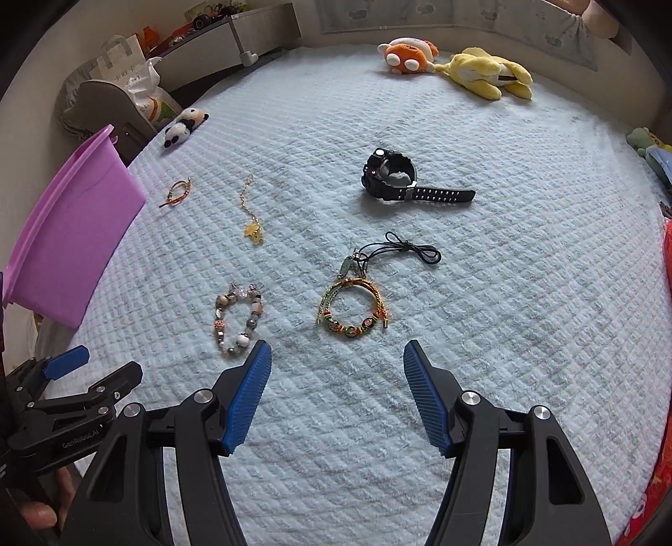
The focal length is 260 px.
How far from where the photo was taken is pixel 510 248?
238 millimetres

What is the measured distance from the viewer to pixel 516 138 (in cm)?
32.1

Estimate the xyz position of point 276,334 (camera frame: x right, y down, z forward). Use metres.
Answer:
(-0.056, 0.044, 0.232)

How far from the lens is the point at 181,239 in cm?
31.8

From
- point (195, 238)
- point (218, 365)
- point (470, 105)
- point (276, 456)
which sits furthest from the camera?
point (470, 105)

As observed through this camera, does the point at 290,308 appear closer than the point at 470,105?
Yes

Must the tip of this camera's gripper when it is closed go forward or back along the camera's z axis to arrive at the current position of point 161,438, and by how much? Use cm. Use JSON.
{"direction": "back", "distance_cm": 6.8}

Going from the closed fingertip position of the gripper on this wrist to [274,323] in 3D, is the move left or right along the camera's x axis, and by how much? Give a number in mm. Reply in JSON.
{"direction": "left", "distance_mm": 60}

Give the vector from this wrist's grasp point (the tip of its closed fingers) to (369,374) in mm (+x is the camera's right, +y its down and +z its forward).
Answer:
(25, 36, 76)

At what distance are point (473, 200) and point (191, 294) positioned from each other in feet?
1.171

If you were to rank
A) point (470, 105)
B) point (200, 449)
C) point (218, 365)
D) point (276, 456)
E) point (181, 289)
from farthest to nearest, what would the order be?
1. point (470, 105)
2. point (181, 289)
3. point (218, 365)
4. point (276, 456)
5. point (200, 449)

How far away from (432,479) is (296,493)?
114mm

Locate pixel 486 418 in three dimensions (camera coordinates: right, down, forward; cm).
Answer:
(4.9, 4.3, 6.7)

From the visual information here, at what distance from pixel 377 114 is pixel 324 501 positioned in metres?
0.540

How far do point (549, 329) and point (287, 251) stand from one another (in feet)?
0.954

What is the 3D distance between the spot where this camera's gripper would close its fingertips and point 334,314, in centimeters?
10.4

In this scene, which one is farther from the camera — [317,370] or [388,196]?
[388,196]

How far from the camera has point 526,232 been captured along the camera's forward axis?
24.1cm

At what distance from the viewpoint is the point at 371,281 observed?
0.242m

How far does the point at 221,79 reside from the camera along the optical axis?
69.1 centimetres

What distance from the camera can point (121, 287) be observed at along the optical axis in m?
0.302

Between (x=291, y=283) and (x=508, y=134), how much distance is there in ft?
1.484

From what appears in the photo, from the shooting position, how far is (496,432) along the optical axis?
2.39 inches

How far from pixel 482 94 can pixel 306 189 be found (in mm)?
489

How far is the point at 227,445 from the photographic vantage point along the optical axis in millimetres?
63

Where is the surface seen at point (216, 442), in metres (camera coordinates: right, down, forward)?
(-0.037, 0.048, 0.062)

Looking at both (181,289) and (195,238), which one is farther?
(195,238)
